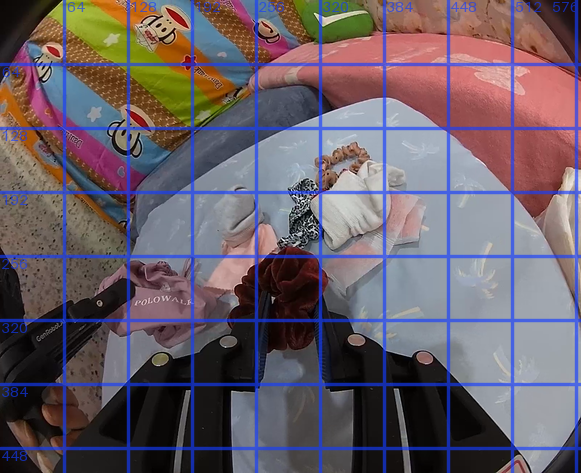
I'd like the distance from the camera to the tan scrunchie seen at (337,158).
26.9 cm
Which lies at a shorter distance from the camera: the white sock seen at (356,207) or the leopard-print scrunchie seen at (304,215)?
The white sock
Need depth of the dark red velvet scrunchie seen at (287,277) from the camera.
11.9 cm
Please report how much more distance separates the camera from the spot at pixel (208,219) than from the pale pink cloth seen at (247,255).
10.5 cm
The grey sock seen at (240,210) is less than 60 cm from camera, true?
Yes
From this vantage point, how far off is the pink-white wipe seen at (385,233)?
17.4 cm
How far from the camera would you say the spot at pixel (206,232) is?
32.2 cm
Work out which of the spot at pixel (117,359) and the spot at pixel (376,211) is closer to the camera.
The spot at pixel (376,211)
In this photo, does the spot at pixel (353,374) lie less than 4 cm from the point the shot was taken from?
No
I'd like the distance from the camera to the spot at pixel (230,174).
39.2 cm
